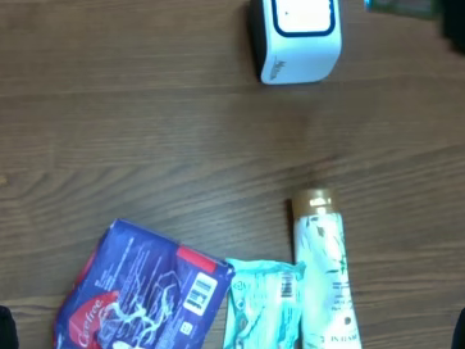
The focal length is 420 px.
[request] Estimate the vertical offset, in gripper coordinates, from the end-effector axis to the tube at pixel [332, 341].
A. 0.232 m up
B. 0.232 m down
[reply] B
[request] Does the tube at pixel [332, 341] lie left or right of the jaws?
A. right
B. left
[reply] A
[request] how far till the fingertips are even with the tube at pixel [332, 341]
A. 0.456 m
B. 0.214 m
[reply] B
